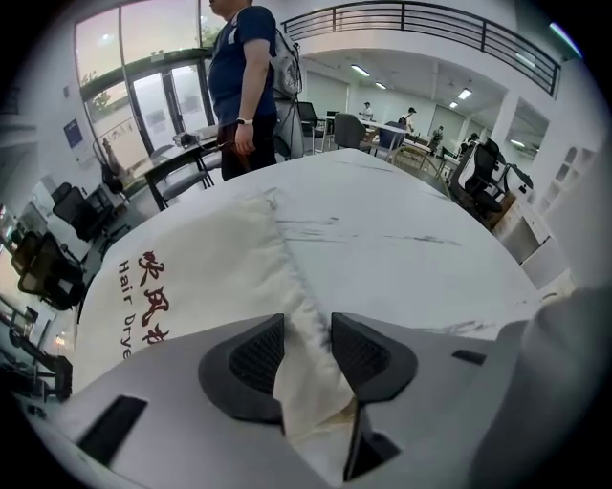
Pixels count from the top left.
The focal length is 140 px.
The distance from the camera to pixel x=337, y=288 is 13.2 centimetres.
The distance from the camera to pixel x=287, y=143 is 80.6 centimetres.
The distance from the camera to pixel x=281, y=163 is 31.9 centimetres.
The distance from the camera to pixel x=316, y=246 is 16.4 centimetres.
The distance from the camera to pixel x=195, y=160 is 102.6 centimetres.
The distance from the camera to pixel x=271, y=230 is 17.9 centimetres.
